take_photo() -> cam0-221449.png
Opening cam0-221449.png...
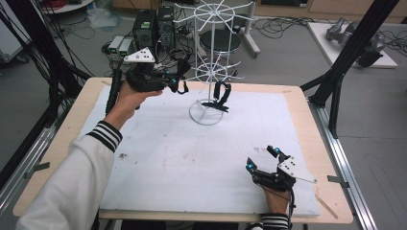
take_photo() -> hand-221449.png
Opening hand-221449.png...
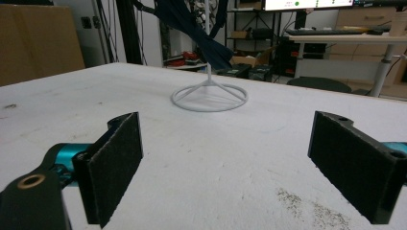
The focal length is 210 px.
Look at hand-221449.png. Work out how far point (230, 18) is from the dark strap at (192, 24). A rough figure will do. 321 centimeters
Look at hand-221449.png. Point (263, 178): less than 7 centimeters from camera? no
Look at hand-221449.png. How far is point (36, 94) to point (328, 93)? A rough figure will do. 57 centimeters
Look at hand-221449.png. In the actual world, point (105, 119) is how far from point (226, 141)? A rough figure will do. 19 centimeters
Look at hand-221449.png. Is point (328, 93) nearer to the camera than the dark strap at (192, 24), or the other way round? the dark strap at (192, 24)
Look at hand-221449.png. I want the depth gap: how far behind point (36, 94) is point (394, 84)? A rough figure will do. 156 centimeters
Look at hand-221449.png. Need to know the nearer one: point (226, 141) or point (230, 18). point (226, 141)
